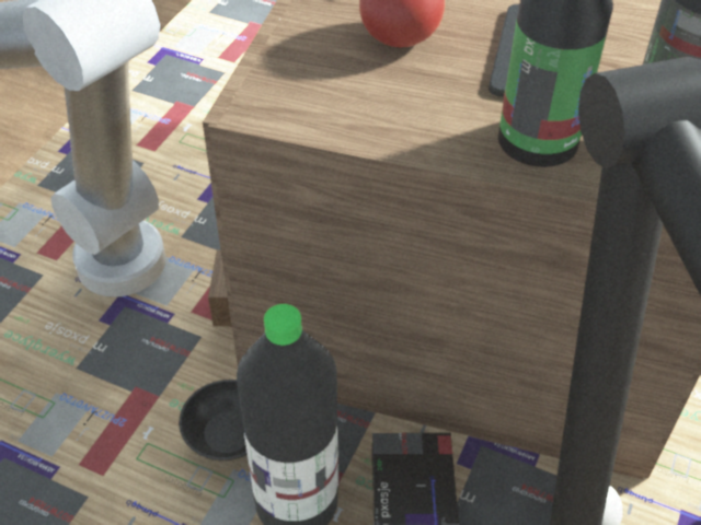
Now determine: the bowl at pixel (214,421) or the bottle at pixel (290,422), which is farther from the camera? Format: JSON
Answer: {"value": "bowl"}
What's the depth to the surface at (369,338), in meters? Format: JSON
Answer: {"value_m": 0.961}
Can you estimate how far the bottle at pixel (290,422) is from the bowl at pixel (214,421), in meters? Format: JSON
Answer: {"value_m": 0.277}
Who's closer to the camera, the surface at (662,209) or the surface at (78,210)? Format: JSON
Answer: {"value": "surface at (662,209)"}
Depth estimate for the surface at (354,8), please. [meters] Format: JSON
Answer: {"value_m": 0.924}
